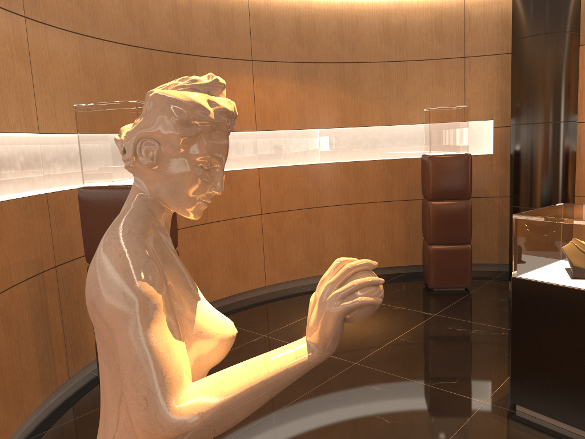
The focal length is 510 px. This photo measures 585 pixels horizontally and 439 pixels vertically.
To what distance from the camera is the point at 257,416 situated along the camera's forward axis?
321 cm

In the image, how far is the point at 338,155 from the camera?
604cm

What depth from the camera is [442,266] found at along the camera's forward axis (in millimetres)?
5529

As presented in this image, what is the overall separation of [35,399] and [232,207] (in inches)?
107

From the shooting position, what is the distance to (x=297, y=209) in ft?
19.4

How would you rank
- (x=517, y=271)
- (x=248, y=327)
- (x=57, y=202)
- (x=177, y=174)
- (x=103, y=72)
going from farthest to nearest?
1. (x=248, y=327)
2. (x=103, y=72)
3. (x=57, y=202)
4. (x=517, y=271)
5. (x=177, y=174)

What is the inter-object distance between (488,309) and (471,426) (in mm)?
2170

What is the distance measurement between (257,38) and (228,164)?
4.60 feet

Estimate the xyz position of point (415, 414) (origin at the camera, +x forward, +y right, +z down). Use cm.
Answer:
(314, 76, 121)

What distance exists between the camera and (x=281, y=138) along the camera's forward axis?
5719 mm

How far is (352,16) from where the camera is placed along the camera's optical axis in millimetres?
5863

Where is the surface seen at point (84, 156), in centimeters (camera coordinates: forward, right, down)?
(311, -128, -38)

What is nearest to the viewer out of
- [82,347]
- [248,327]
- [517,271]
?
[517,271]

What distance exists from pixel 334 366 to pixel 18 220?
2.42m

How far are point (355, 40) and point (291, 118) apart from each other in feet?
3.97

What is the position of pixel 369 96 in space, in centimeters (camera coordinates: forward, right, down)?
(603, 91, -146)

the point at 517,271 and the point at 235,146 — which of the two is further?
the point at 235,146

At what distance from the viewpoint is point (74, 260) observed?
148 inches

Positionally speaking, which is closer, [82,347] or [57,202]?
[57,202]

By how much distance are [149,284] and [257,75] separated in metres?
4.98

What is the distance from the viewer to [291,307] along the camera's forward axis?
17.5 ft

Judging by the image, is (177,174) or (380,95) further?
(380,95)

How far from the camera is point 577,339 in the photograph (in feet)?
9.02
